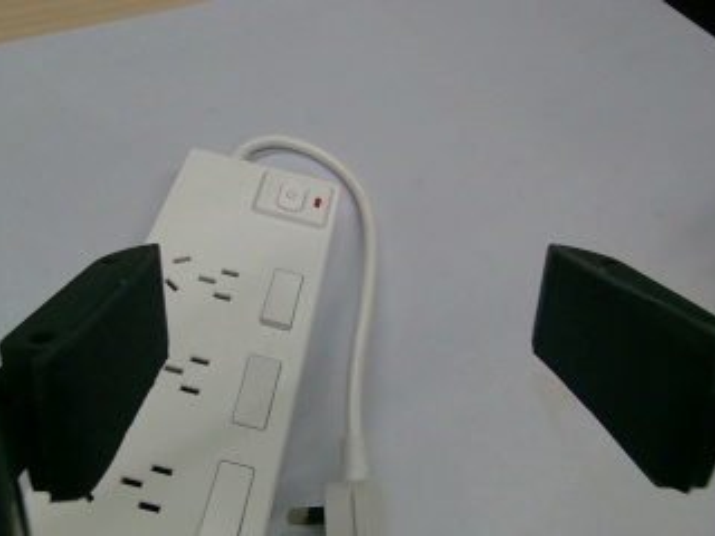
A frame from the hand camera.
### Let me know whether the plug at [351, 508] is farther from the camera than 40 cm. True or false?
false

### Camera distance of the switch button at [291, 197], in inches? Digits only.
9.7

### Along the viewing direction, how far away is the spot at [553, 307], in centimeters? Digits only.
10.0

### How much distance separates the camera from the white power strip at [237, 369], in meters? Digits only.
0.197

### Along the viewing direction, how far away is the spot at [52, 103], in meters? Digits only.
0.279

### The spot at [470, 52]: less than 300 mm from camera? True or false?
false

